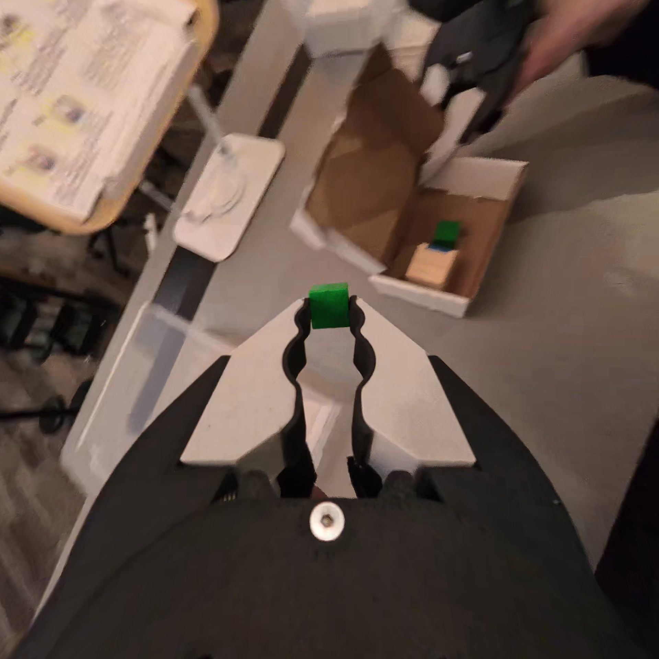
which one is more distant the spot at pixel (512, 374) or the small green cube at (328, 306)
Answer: the spot at pixel (512, 374)
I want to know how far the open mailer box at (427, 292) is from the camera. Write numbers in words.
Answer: twenty-nine centimetres
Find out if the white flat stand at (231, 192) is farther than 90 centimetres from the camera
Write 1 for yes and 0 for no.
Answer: 0
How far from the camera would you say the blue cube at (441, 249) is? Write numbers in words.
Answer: thirty centimetres
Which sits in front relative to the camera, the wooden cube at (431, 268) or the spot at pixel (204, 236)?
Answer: the wooden cube at (431, 268)
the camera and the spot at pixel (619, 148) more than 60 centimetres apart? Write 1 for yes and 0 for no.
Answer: 0
